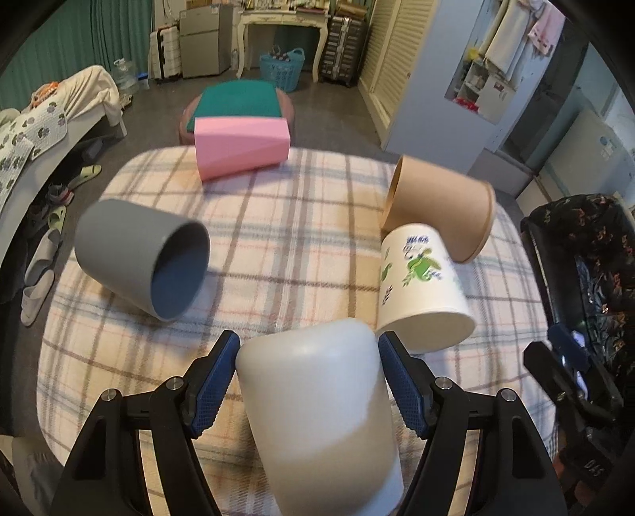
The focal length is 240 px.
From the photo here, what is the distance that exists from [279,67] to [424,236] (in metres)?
1.816

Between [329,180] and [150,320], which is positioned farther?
[329,180]

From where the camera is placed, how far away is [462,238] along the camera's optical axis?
0.569 ft

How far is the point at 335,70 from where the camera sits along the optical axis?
159.4 centimetres

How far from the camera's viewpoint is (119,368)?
0.446ft

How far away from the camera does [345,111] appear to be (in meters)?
1.435

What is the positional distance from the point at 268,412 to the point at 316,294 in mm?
112

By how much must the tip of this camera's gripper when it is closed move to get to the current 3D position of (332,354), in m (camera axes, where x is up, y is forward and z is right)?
(0.003, -0.040, 0.009)

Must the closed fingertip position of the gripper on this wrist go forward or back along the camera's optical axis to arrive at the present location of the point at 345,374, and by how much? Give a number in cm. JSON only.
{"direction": "back", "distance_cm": 4.2}

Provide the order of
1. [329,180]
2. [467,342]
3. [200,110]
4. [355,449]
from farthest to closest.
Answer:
1. [200,110]
2. [329,180]
3. [467,342]
4. [355,449]

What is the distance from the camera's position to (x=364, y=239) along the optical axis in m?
0.222

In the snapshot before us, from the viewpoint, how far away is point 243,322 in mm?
171

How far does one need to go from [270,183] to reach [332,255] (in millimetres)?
104

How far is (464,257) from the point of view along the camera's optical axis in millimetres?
186

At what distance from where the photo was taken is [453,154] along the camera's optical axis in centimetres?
114.0

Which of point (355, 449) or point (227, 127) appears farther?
point (227, 127)

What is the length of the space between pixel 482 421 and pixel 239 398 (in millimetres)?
143

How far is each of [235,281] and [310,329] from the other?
0.105 m

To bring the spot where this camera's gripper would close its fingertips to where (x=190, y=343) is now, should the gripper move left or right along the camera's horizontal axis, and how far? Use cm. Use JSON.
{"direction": "left", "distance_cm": 8.5}

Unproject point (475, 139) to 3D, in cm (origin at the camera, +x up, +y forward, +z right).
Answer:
(76.1, 100.2, 95.7)

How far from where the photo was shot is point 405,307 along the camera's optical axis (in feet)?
0.425

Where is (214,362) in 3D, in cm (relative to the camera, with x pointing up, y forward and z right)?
(-3.4, 8.4, -3.6)

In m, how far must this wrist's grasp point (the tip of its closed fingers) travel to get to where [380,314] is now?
0.051

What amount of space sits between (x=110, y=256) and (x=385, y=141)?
138.1cm

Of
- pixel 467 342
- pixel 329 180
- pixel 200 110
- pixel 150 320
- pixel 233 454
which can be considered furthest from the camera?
pixel 200 110

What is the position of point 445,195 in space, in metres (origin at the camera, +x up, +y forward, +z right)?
(0.061, 0.166, 0.109)

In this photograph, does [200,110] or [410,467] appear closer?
[410,467]
